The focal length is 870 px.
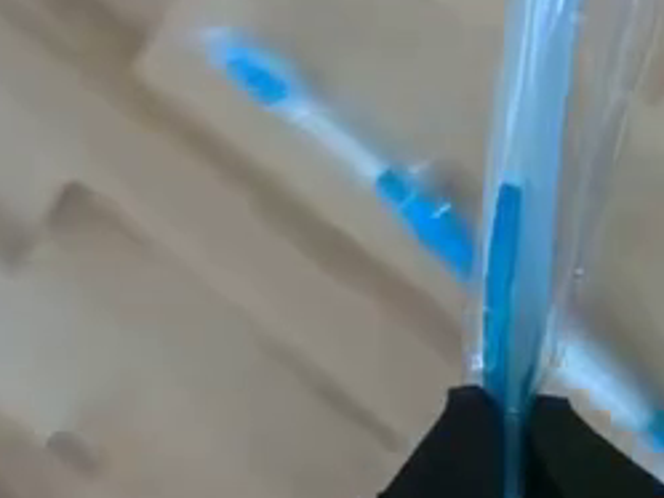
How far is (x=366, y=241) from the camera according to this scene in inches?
10.78

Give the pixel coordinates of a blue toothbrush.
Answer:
(516,193)

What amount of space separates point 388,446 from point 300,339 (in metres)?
0.045

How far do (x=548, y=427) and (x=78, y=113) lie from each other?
0.243m

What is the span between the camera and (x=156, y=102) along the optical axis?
291mm

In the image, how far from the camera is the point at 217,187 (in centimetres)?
28.8

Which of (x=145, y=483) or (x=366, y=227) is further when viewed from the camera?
(x=145, y=483)

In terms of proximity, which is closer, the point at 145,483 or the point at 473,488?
the point at 473,488

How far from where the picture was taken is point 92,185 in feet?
0.993

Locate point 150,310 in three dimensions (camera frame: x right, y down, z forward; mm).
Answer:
(-61, 21, 301)

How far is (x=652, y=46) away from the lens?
239 mm

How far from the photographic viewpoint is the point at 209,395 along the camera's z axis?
29.8 cm

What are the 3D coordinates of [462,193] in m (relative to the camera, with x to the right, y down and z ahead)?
(0.040, -0.017, 0.261)

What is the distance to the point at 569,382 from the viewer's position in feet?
0.836

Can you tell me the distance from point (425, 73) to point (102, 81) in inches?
4.30

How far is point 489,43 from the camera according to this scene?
25.3cm

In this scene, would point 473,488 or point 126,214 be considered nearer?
point 473,488

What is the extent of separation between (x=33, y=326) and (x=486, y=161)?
0.171 meters
